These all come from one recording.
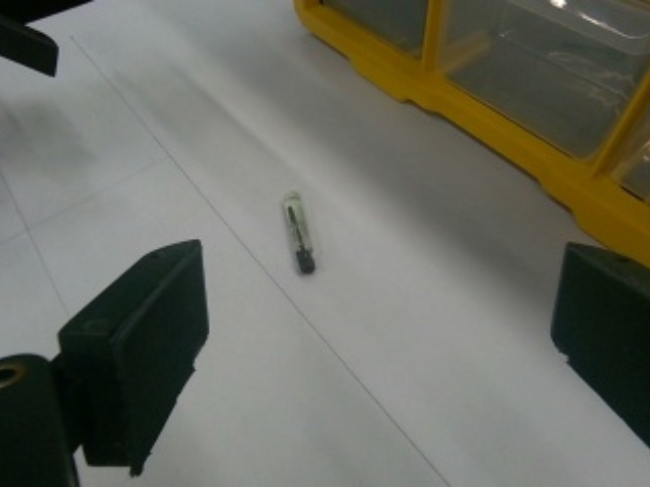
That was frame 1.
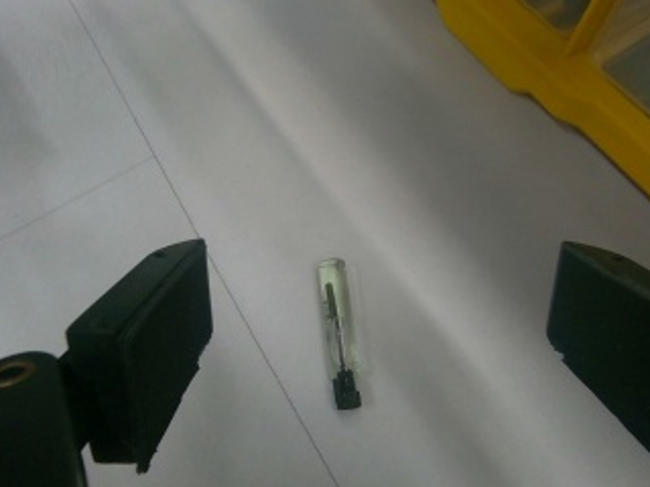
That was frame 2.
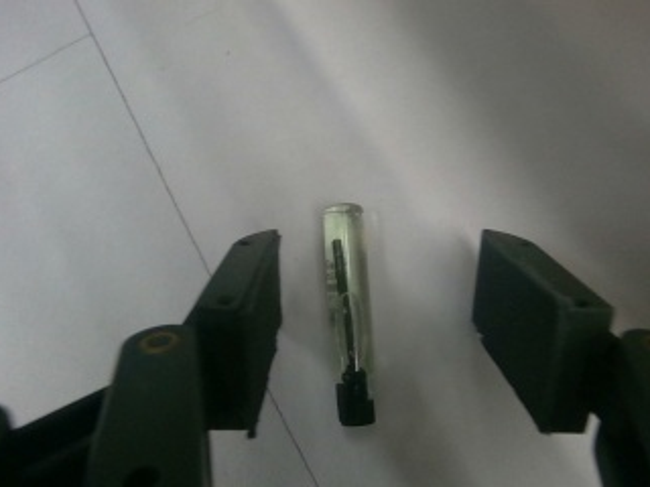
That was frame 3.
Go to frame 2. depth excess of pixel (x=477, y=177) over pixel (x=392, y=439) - 1.3 in
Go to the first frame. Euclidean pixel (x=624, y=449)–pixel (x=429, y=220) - 5.3 in
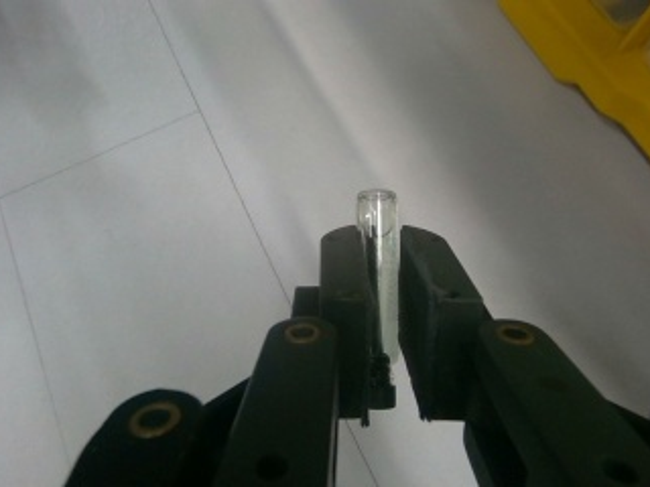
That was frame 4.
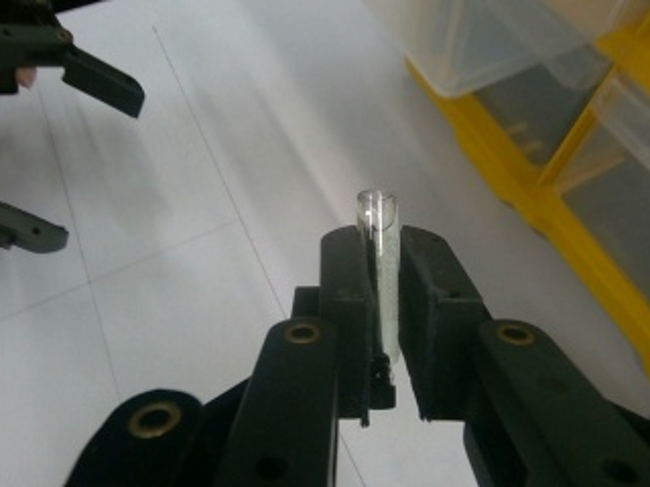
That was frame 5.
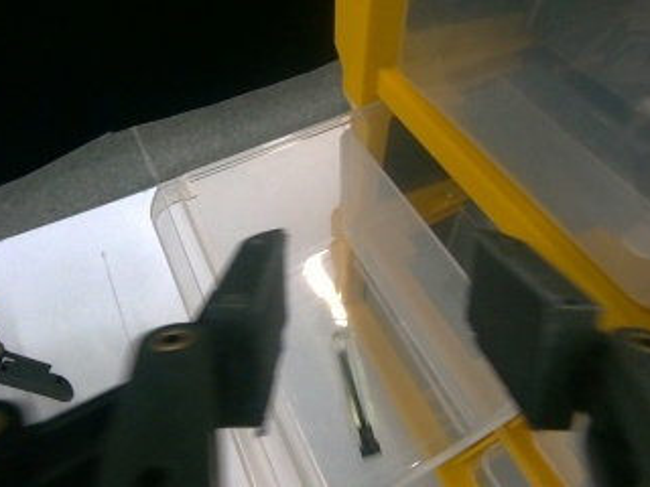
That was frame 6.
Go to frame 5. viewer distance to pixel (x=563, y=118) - 8.4 in
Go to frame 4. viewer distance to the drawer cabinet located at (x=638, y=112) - 6.4 in
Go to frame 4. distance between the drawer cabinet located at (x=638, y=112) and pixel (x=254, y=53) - 6.4 in
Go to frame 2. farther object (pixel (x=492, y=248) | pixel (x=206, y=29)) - pixel (x=206, y=29)
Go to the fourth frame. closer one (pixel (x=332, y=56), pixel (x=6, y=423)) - pixel (x=6, y=423)
